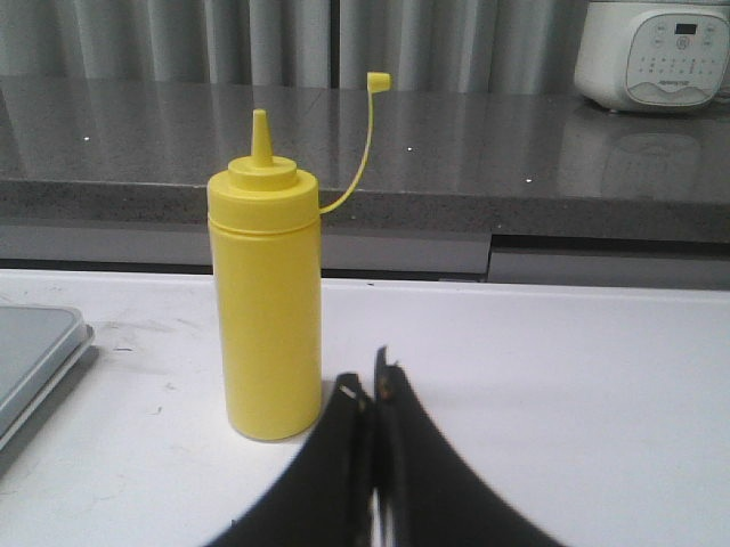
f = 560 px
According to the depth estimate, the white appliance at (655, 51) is 787 mm from the camera.
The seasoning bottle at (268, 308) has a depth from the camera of 314 mm.
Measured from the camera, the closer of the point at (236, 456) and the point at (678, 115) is the point at (236, 456).
